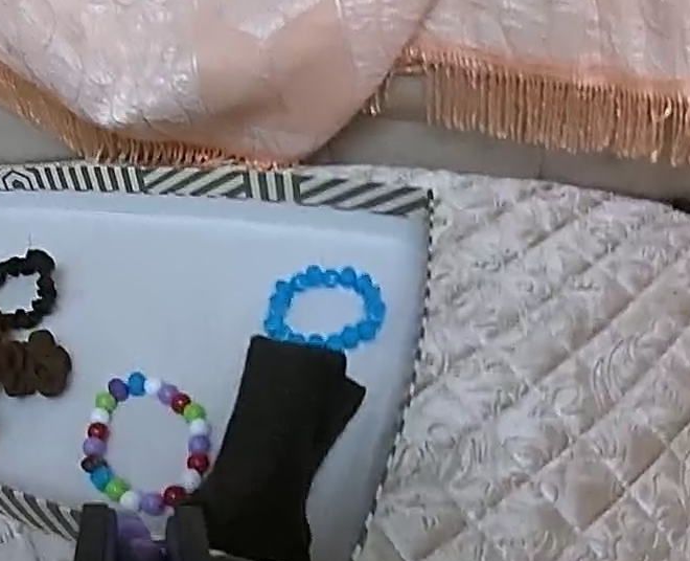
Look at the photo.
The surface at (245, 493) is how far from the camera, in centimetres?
The depth is 21.3 centimetres.
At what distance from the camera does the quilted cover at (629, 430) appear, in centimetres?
It's about 27.3 centimetres away.
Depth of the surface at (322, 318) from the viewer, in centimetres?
Approximately 32.6 centimetres.
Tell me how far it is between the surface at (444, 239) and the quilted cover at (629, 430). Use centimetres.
They're about 15.7 centimetres apart.
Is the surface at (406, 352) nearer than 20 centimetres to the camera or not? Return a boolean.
false
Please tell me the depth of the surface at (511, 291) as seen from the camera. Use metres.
I'd say 0.344 metres.
